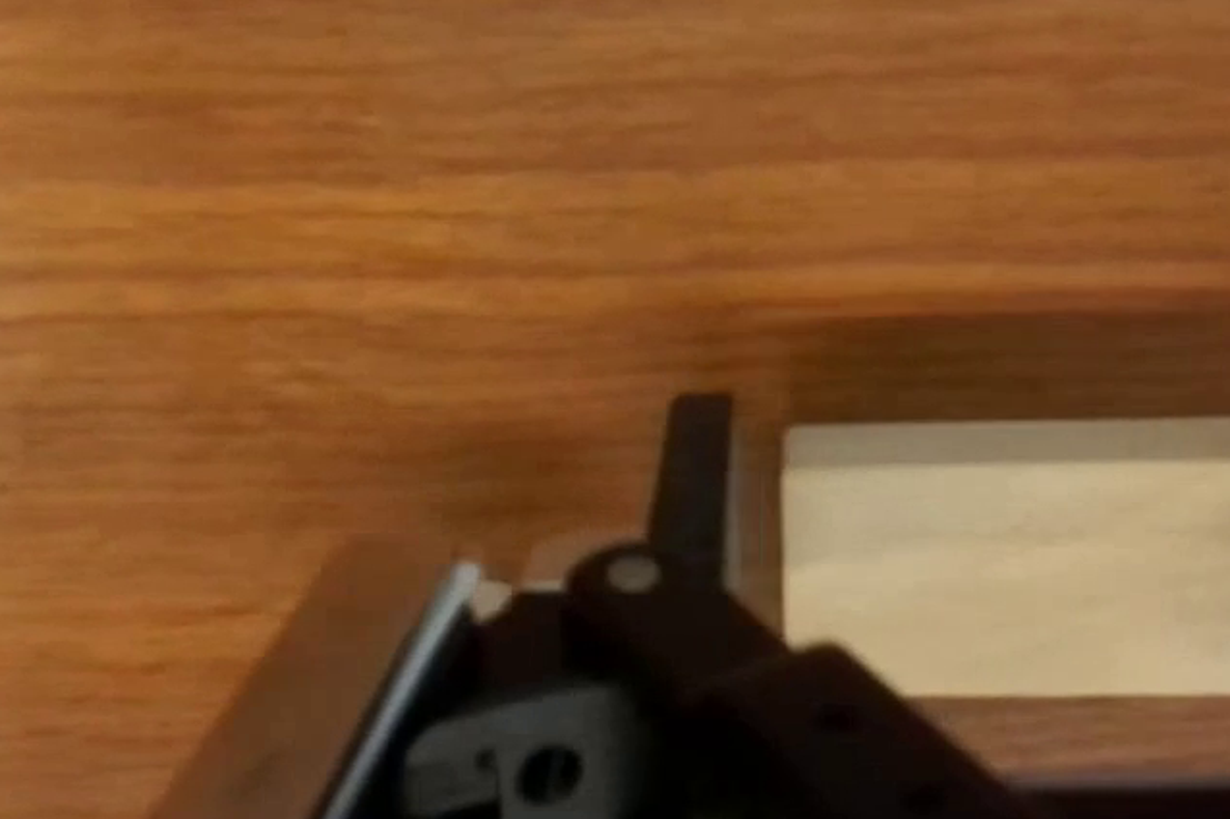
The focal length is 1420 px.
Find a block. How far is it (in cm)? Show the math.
Location: (1039, 559)
Endpoints: (1046, 421), (1049, 695)
Apparent size = √((1049 - 1046)² + (695 - 421)²) = 274 px
Actual size ≈ 3.2 cm
Distance = focal length × actual size / apparent size = 1420 × 3.2 / 274 = 16.6 cm
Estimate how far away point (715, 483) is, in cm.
13.5
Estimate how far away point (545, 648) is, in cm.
11.6
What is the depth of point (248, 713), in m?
0.099
